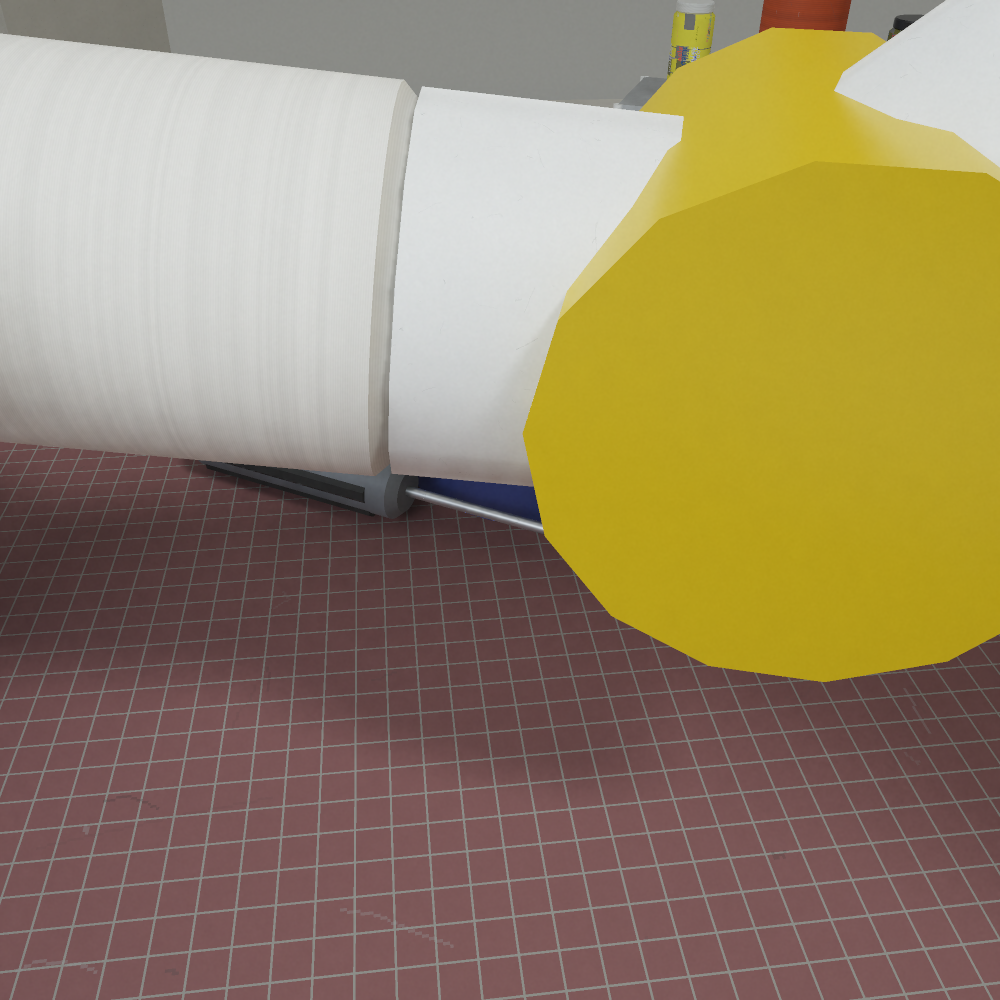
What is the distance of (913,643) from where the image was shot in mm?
148

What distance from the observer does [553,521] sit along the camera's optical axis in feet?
0.482

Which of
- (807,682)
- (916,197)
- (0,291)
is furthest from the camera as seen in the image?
(807,682)

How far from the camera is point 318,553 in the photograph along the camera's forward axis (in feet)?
0.948

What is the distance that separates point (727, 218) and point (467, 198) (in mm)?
39

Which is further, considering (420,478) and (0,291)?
(420,478)

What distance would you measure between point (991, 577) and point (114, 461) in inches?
11.15

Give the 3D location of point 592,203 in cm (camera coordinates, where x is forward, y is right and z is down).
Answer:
(13.6, 1.3, -4.3)

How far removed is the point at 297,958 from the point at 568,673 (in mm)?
97

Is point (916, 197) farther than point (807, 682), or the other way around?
point (807, 682)

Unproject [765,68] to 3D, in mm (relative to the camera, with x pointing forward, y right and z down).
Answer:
(158, 45, -73)

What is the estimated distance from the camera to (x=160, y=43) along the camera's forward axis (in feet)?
16.623

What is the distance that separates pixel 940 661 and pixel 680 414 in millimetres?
61

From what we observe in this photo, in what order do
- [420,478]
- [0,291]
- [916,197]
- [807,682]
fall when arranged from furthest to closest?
[420,478], [807,682], [0,291], [916,197]

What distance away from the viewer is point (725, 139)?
0.133m

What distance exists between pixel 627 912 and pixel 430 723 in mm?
66

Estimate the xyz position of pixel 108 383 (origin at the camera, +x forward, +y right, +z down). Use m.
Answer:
(0.140, -0.058, -0.017)

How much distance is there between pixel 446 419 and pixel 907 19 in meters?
1.603

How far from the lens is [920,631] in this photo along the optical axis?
0.146 m

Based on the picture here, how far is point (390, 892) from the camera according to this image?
19.7 centimetres

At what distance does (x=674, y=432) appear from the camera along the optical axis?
134mm

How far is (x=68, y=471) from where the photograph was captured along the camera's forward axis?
324 millimetres
